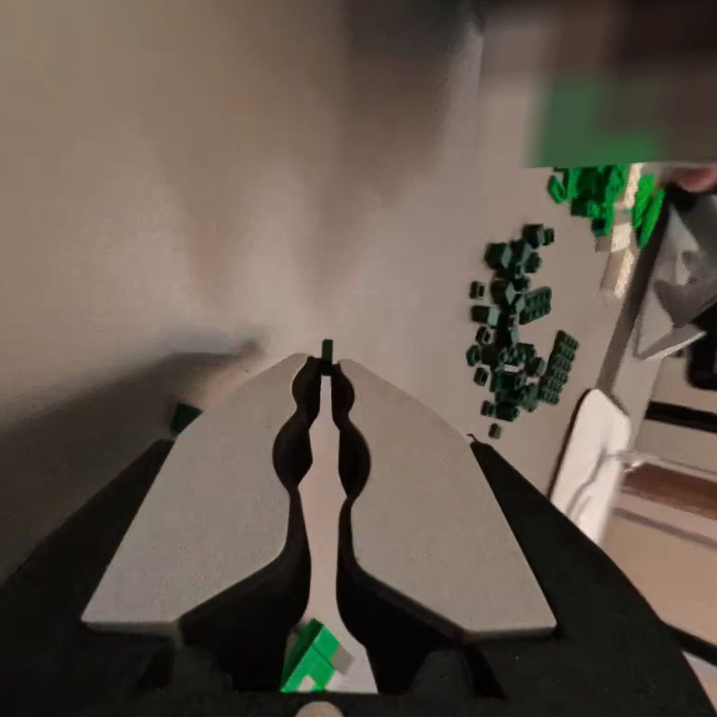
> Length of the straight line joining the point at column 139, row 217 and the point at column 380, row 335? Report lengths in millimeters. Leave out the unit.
100
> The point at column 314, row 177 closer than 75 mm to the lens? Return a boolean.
false
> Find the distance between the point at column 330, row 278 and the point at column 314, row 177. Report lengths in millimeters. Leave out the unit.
32
